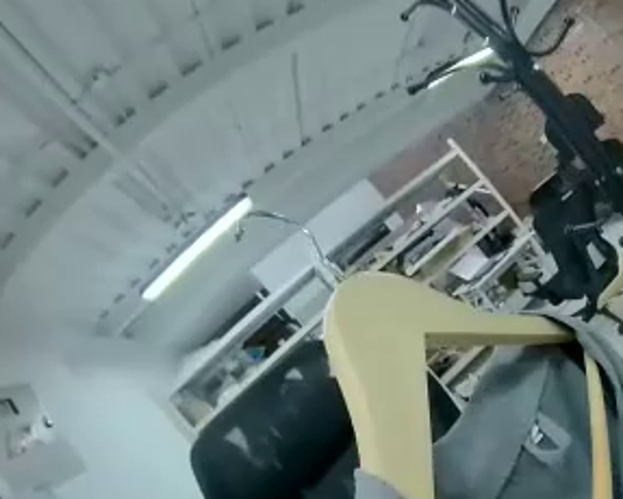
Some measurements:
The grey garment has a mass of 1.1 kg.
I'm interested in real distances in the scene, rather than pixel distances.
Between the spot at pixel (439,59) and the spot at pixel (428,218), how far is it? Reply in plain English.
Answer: Estimated: 1991 mm.
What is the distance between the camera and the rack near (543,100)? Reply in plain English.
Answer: About 508 mm.
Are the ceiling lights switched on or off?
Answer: Switched on.
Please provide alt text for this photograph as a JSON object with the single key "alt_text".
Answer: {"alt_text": "A tilted view of a room with a pale wooden hanger holding a grey garment in the foreground, and a black coat stand, cluttered shelves and fluorescent lights behind it."}
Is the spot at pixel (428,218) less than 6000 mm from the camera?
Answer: yes
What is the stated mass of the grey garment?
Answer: The stated mass of the grey garment is 1.1 kg.
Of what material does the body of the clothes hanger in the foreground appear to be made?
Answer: The body of the clothes hanger appears to be made of wood.
